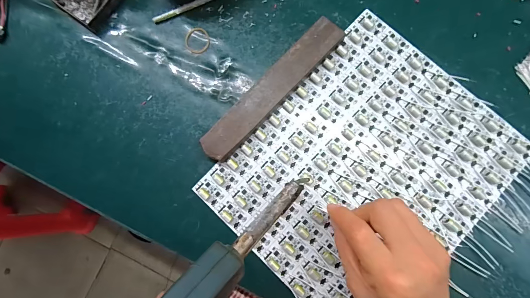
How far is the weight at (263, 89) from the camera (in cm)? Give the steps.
Edge pixels: (334, 24), (207, 156)
True size: about 20.4 cm
Size in the image = sqrt((334 - 207)^2 + (156 - 24)^2) = 183 px
Focal length: about 270 px
Distance = focal length * true size / size in the image = 270 * 20.4 / 183 = 30.1 cm
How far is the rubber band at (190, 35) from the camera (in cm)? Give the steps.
Edge pixels: (197, 27), (197, 54)
True size: about 3.2 cm
Size in the image = 54 - 27 = 27 px
Distance = focal length * true size / size in the image = 270 * 3.2 / 27 = 32.0 cm
